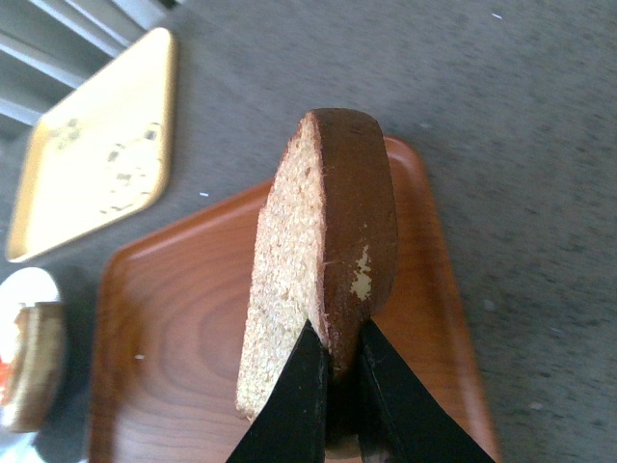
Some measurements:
- Estimate how far from the lens pixel (x=99, y=182) is. Use mm.
= 448
- Q: distance between pixel (x=154, y=292) and pixel (x=99, y=182)? Use mm.
= 190
- How far away from the viewer does pixel (x=154, y=292) sit? Use mm.
= 340
